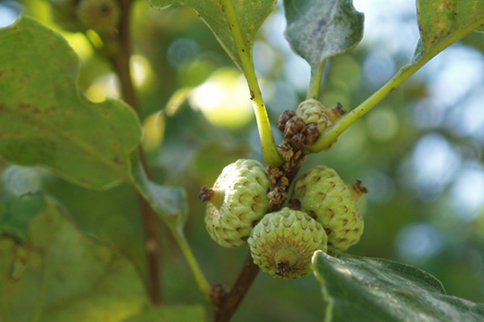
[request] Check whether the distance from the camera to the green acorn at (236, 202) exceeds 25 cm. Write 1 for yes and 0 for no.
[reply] 0
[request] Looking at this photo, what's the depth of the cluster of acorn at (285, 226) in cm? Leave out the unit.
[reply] 12.7
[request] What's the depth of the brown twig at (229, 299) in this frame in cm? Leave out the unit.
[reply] 14.1
